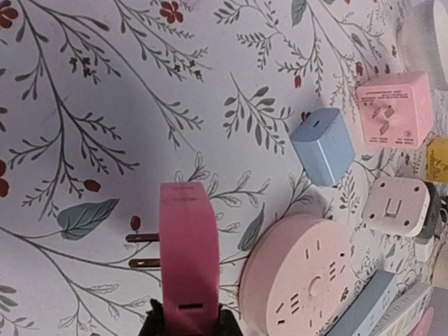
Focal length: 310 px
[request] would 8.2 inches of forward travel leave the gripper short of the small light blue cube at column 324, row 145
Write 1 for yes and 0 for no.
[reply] 0
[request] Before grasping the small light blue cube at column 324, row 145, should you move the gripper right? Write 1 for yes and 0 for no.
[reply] 1
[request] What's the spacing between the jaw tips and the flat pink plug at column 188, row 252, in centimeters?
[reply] 3.1
